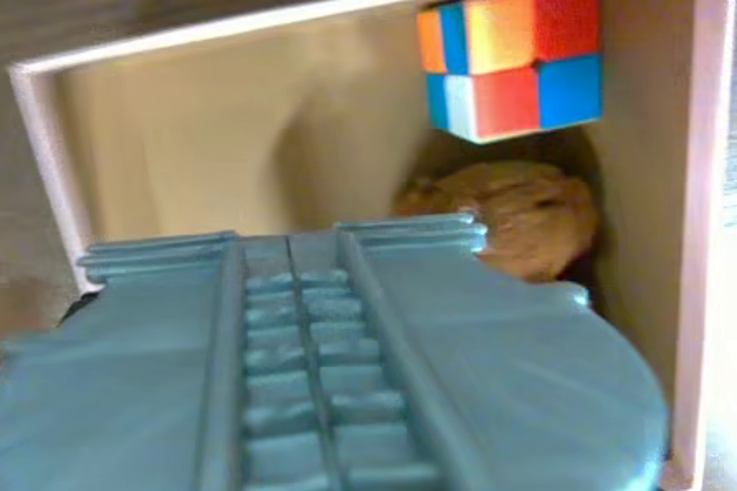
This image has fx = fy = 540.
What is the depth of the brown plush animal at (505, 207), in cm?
20.1
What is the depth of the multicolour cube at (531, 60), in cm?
20.1
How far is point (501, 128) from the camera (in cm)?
19.7
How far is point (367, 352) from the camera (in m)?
0.069
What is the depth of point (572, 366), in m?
0.066
